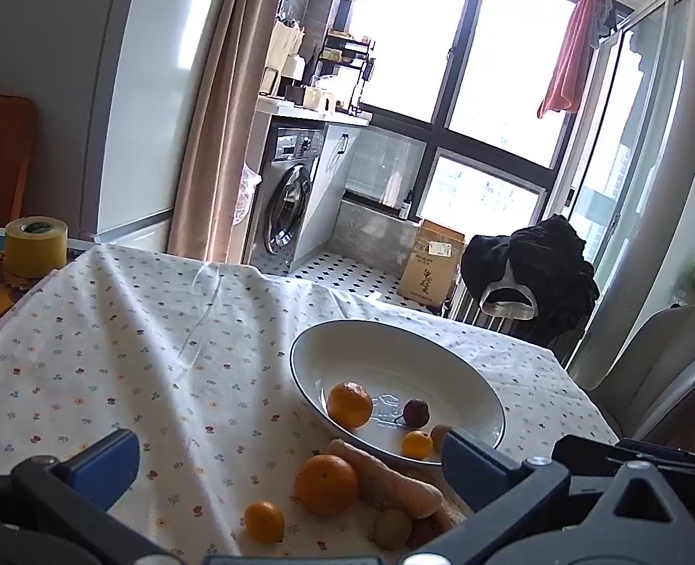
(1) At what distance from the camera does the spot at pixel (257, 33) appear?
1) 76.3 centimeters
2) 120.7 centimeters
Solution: 2
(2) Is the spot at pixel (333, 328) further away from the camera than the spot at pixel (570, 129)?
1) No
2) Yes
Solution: 1
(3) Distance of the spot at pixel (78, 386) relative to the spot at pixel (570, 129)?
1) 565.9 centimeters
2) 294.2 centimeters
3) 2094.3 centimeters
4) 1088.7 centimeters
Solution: 2
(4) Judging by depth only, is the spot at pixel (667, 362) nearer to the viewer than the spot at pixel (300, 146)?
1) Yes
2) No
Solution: 1
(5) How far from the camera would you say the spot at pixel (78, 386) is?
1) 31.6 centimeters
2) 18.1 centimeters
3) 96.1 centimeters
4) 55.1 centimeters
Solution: 1
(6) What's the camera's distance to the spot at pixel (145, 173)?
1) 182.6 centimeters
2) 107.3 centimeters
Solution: 2
